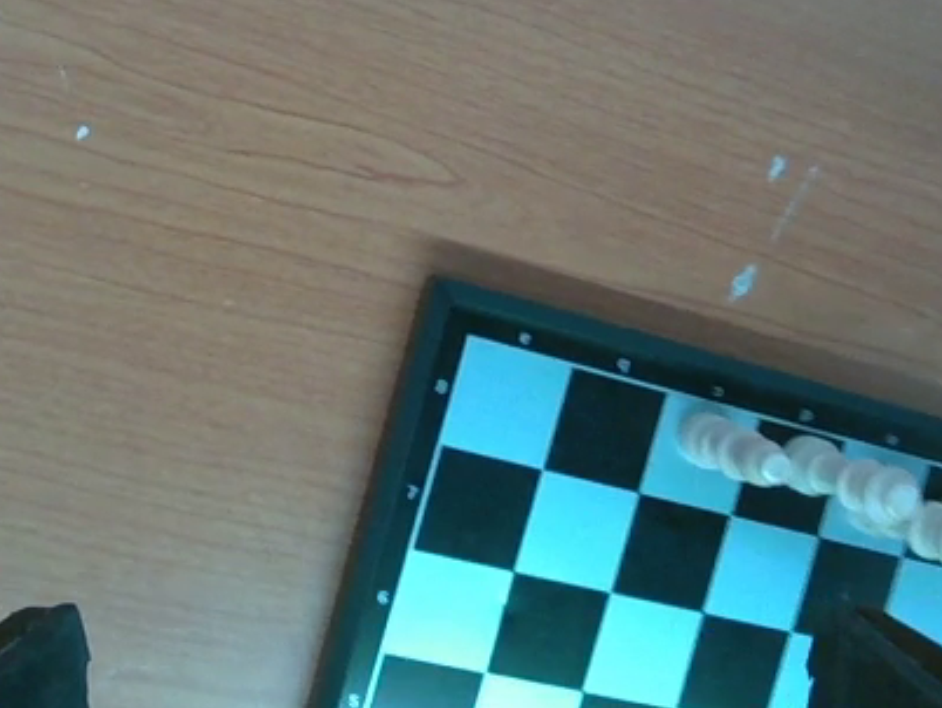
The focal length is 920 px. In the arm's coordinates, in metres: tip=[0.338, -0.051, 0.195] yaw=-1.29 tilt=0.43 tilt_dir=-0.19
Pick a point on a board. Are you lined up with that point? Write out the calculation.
Board: at (558, 704)
Where the gripper would land: (326, 416)
Error right in the picture ≈ 0.068 m
Error up in the picture ≈ -0.087 m
Picture right, in the arm's axes = (cos(yaw), sin(yaw)) = (cos(-1.29), sin(-1.29)) = (0.277, -0.961)
Picture up, in the arm's axes = (-sin(yaw), cos(yaw)) = (0.961, 0.277)
Move = error right × picture right + error up × picture up = 0.068 × (0.277, -0.961) + (-0.087) × (0.961, 0.277) = (-0.065, -0.089) m
Target = tip + move = (0.338, -0.051) + (-0.065, -0.089) = (0.273, -0.140) m
Distance to move = √((-0.065)² + (-0.089)²) = 0.110 m
Lined up (within 0.02 m)? 0.110 ≥ 0.02, so no
